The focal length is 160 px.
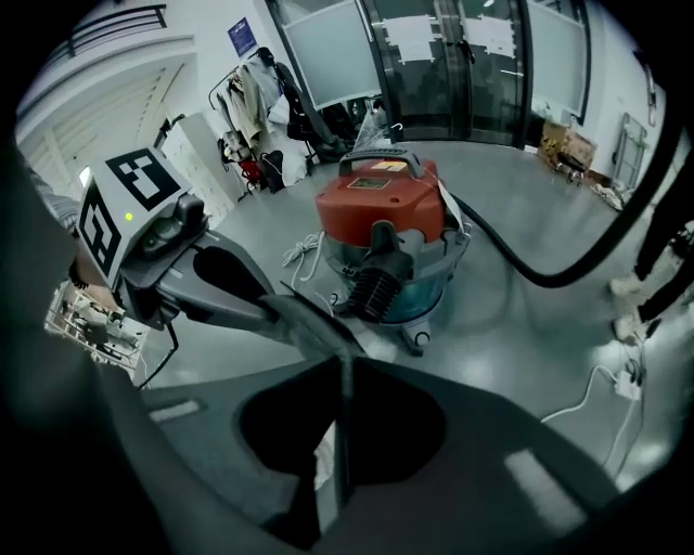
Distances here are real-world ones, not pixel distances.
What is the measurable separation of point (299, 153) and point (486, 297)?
2127mm

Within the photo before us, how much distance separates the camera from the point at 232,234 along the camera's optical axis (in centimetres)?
139.7

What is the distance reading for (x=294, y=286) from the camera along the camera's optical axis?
0.754 meters

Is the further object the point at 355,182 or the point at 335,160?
the point at 335,160

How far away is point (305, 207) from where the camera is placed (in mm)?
1199

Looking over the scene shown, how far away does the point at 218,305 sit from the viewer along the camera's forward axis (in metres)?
0.109

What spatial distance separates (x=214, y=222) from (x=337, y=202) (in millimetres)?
3552

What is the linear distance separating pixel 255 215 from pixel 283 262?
98.8 cm

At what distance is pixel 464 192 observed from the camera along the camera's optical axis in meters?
0.837

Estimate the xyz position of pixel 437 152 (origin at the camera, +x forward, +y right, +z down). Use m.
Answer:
(1.295, 0.904, -1.257)

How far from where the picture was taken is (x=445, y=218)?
231mm

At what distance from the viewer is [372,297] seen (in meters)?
0.181

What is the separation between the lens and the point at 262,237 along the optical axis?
1131mm

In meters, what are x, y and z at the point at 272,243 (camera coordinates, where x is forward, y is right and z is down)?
(1.041, -0.507, -0.227)

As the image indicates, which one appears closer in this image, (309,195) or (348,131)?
(309,195)

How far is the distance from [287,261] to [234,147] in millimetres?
1955

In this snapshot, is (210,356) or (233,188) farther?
(233,188)
